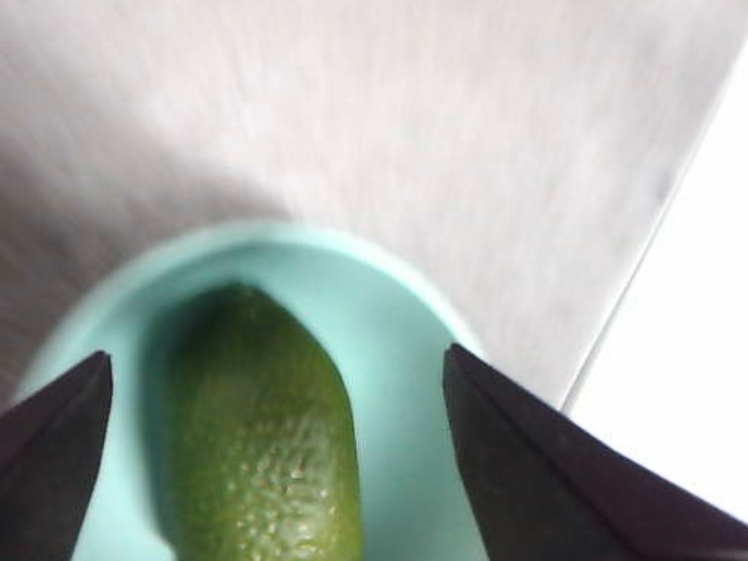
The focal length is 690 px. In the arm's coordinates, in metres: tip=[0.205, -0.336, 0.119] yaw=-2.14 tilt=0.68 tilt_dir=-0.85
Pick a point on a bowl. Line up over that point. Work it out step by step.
Bowl: pixel (377, 315)
Spot straight below the gripper: (241, 380)
Gap right in the image ~ 0.039 m
Gap up in the image ~ 0.018 m
Image right, in the arm's axes = (cos(yaw), sin(yaw)) = (cos(-2.14), sin(-2.14)) = (-0.539, -0.842)
Image up, in the arm's axes = (-sin(yaw), cos(yaw)) = (0.842, -0.539)
Move = gap right * image right + gap up * image up = 0.039 * (-0.539, -0.842) + 0.018 * (0.842, -0.539) = (-0.006, -0.043) m
New position = tip + move = (0.205, -0.336) + (-0.006, -0.043) = (0.199, -0.379) m
Length of the move = sqrt((-0.006)**2 + (-0.043)**2) = 0.043 m
Lined up before the move (within 0.02 m)? 0.043 >= 0.02, so no
